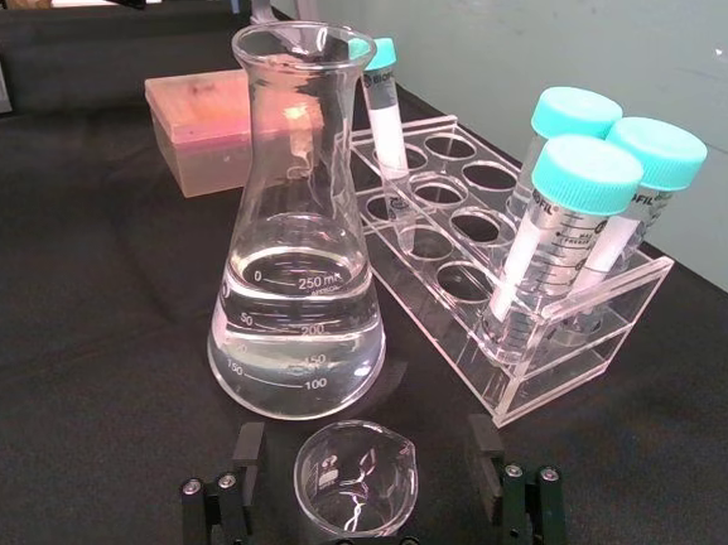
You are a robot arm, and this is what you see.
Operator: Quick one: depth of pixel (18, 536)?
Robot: 17.5 centimeters.
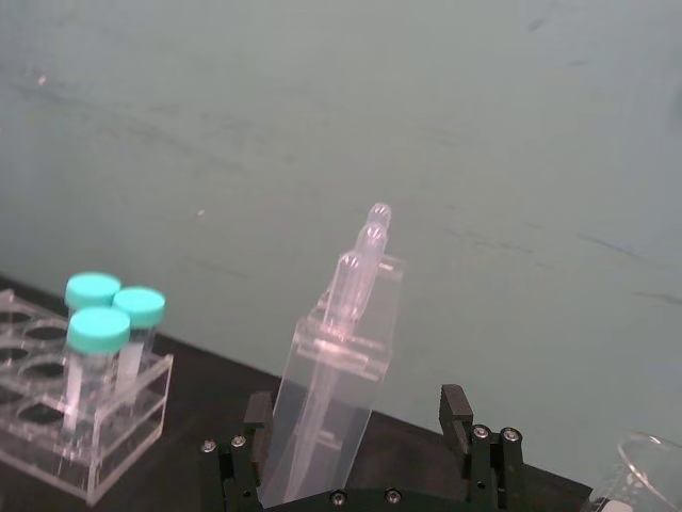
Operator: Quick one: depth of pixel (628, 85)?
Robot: 53.8 centimeters.
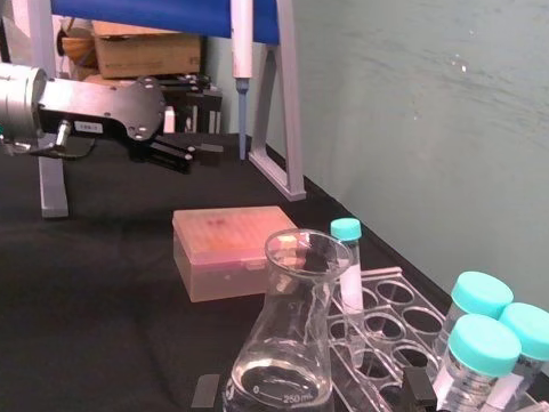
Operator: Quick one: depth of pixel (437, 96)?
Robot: 81.7 centimeters.
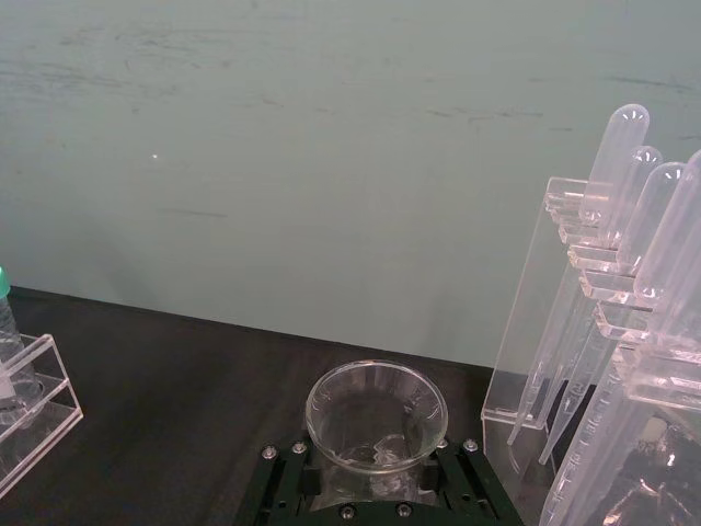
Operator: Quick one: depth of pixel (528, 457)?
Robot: 29.9 centimeters.
